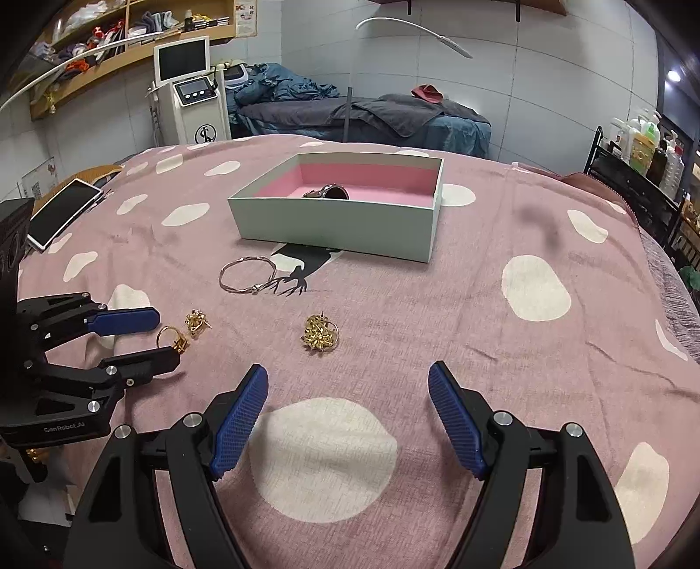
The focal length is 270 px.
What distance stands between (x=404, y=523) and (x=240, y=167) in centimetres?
52.7

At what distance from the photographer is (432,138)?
780mm

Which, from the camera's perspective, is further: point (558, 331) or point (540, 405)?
point (558, 331)

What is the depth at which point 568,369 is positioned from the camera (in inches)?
4.84

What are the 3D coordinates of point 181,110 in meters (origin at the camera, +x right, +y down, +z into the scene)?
(-0.886, -0.969, 0.952)

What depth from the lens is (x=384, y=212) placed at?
195 millimetres

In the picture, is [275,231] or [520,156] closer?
[275,231]

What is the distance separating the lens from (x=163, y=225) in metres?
0.284

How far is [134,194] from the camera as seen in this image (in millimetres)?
387

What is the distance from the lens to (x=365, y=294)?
19.1cm

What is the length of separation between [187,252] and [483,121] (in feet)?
4.068

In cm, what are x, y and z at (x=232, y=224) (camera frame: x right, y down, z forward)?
(-13.6, -8.2, 28.5)

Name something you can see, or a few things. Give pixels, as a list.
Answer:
- watch [330,193]

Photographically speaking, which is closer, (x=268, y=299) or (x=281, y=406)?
(x=281, y=406)

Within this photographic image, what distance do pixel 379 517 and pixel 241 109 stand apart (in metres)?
2.152

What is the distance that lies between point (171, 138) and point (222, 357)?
1572 millimetres

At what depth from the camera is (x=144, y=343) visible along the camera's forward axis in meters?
0.157

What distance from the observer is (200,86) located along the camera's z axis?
38.08 inches
